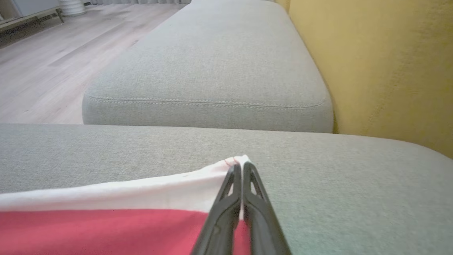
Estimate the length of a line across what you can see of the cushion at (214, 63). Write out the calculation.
Physical size ≈ 49.4 cm
Opposite edges: (115, 60), (315, 67)
Size in the image = √((315 - 115)² + (67 - 60)²) = 200 px
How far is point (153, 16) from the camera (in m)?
2.241
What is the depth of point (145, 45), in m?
0.522
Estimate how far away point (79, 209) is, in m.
0.157
